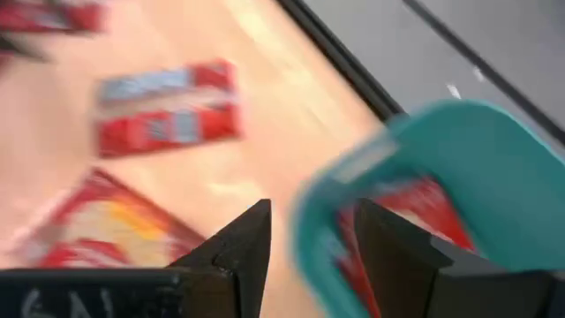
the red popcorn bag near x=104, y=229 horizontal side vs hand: left
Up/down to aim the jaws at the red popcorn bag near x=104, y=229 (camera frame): down
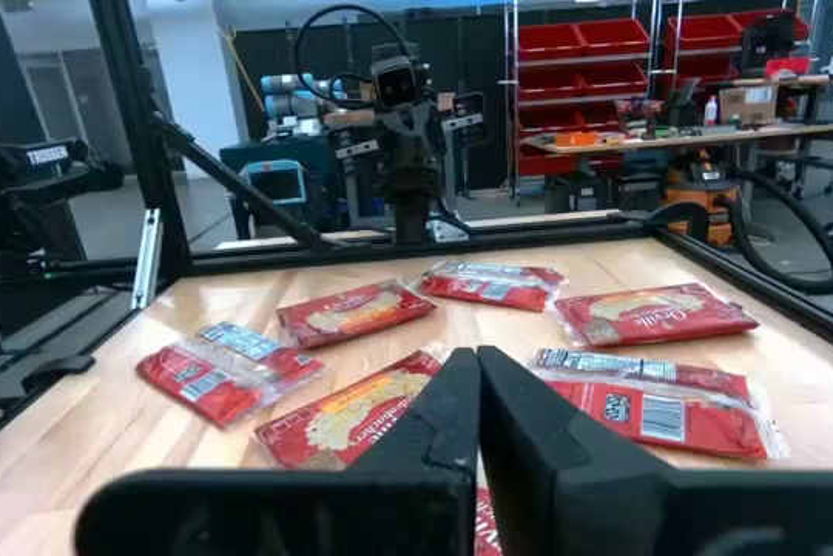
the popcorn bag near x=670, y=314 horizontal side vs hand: right
